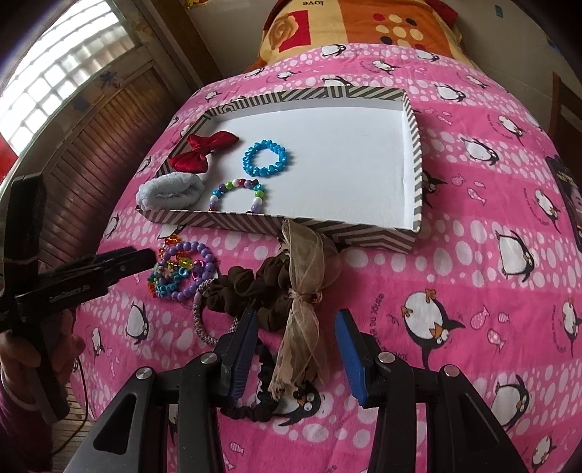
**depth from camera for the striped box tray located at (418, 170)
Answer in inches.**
6.1 inches

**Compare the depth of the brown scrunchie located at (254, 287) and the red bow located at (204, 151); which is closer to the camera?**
the brown scrunchie

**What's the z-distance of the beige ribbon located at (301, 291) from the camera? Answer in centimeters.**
14.4 centimeters

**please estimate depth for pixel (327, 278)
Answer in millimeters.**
154 millimeters

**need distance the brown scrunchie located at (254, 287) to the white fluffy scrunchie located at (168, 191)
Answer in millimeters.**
161 millimeters

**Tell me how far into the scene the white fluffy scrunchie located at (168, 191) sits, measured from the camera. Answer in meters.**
0.222 meters

